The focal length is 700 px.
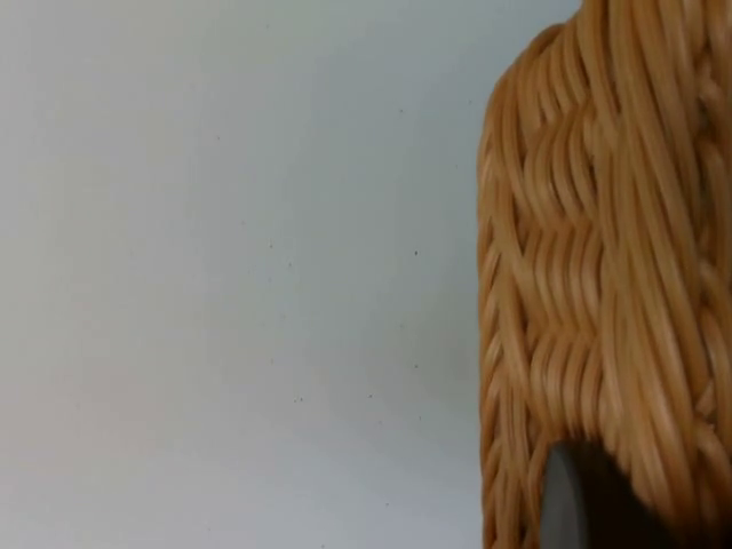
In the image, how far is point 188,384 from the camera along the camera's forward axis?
260 mm

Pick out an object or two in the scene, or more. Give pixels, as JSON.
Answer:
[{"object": "wicker wall", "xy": [606, 286]}]

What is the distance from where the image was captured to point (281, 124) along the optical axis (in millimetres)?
280

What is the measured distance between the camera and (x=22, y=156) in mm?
232

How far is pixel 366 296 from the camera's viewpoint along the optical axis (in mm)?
300

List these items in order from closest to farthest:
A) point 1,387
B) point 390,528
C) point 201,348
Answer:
point 1,387 < point 201,348 < point 390,528

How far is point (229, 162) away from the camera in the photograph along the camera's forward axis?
0.881 ft

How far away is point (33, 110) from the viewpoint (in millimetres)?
234

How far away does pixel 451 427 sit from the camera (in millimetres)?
322

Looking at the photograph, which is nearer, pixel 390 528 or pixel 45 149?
pixel 45 149

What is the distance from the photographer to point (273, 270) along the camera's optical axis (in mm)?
278

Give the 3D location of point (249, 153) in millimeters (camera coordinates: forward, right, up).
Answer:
(273, -47, 52)

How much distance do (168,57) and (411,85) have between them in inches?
4.21

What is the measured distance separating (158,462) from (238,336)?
53mm

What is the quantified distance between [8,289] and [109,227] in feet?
0.12

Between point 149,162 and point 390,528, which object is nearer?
point 149,162

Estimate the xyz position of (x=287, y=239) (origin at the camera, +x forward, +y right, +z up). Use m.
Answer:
(0.281, -0.033, 0.019)

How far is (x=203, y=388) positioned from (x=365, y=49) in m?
0.16
